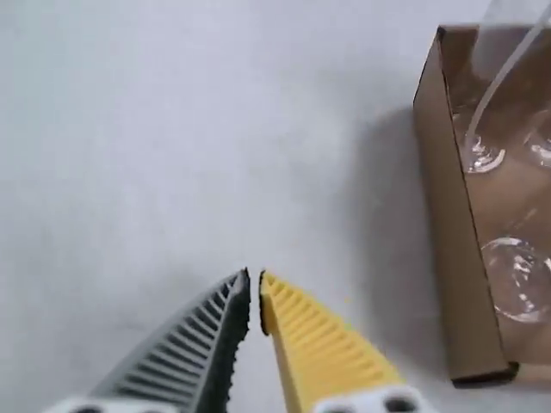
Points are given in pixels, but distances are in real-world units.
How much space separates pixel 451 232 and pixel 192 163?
13.6cm

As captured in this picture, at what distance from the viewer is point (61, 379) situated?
0.16 meters

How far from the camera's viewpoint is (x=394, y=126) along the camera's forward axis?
223 mm

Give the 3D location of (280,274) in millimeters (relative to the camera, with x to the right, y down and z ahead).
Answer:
(2, 32, 181)

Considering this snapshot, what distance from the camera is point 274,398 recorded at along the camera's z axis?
15.6 cm

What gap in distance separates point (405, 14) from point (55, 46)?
24.9 centimetres

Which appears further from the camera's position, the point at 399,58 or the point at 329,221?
the point at 399,58

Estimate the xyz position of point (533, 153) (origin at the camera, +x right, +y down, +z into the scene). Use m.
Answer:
(0.134, -0.028, 0.203)

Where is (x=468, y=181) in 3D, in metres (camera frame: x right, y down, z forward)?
(0.098, -0.013, 0.200)

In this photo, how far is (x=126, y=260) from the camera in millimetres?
190

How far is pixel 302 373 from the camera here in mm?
89

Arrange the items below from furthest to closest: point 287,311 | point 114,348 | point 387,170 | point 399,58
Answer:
point 399,58 → point 387,170 → point 114,348 → point 287,311

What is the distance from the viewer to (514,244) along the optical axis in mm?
182

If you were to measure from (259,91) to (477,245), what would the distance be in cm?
15.8

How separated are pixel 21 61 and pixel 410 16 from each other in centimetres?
27.3

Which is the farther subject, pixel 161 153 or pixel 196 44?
pixel 196 44

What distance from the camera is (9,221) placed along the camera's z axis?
0.20 meters

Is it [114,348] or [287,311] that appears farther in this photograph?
[114,348]

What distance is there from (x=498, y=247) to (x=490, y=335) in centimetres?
7.3

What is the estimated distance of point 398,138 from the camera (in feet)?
0.72

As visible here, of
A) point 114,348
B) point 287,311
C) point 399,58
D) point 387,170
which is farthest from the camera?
point 399,58

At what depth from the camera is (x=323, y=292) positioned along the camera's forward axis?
0.18 m
